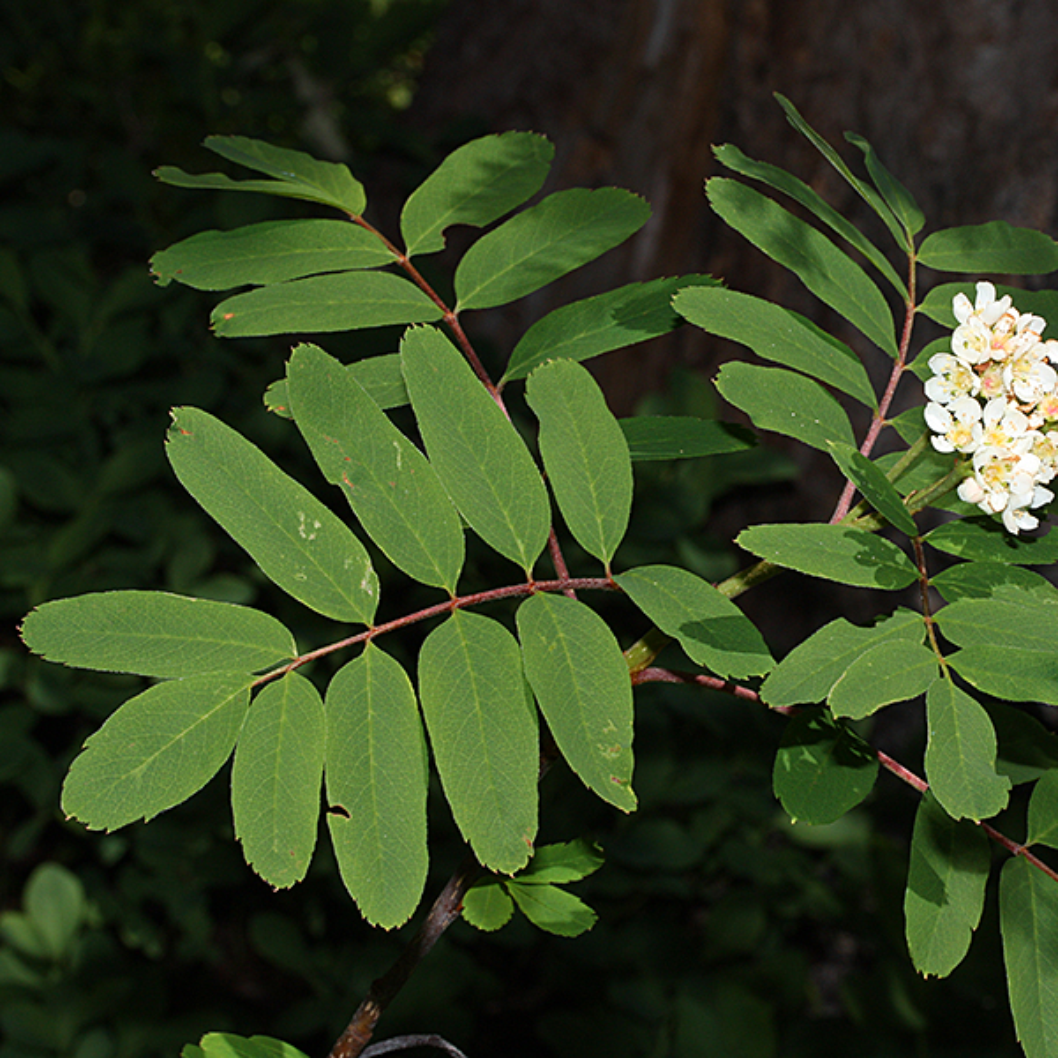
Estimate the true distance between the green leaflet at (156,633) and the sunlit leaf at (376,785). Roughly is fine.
approximately 4 centimetres
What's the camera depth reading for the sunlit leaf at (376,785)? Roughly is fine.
approximately 23 centimetres
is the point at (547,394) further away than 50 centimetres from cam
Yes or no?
no
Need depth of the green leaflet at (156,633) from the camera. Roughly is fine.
approximately 24 centimetres
